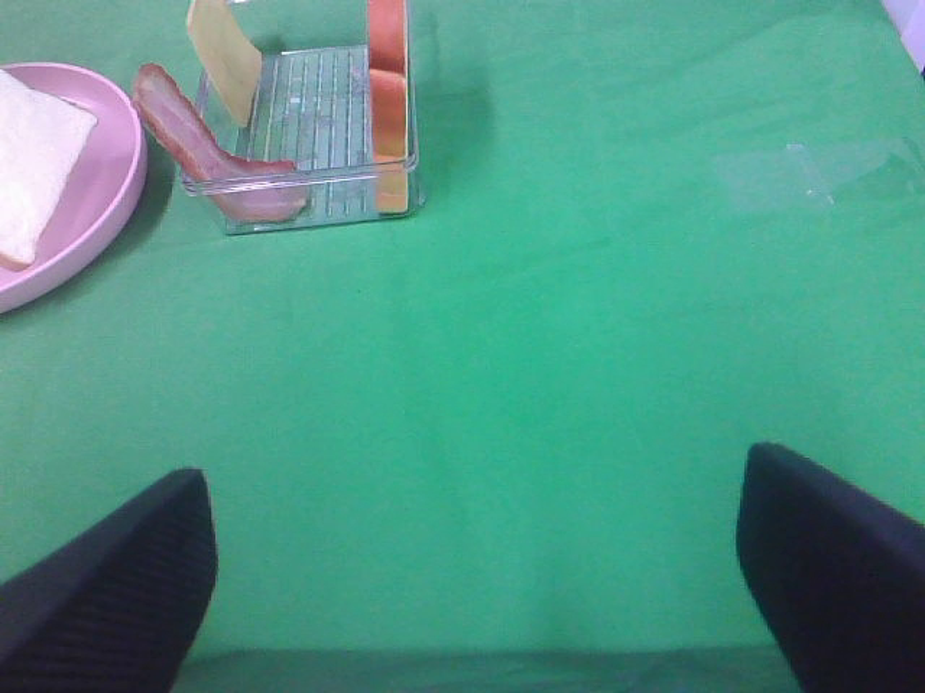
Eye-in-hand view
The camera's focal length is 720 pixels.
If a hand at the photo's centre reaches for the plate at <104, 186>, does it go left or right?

left

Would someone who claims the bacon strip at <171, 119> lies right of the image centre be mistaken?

yes

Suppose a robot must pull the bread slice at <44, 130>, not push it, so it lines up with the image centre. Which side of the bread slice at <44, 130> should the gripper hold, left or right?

right

